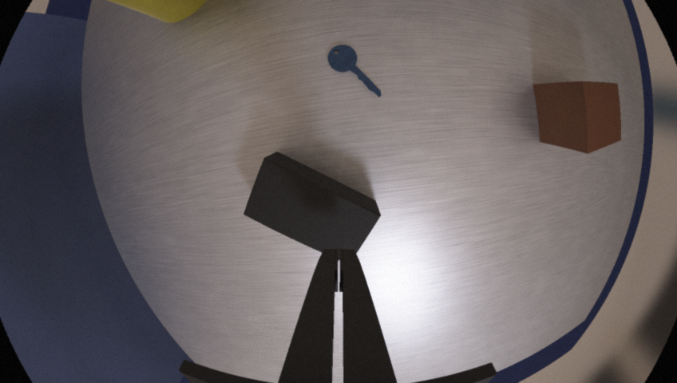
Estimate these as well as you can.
<question>Say the depth of the spot at (402, 377).
A. 47 cm
B. 18 cm
C. 29 cm</question>
<answer>C</answer>
<question>Say the depth of the key @ (349, 64).
A. 23 cm
B. 36 cm
C. 15 cm</question>
<answer>C</answer>
<question>Say the depth of the block @ (568, 117).
A. 16 cm
B. 11 cm
C. 24 cm
D. 8 cm</question>
<answer>B</answer>
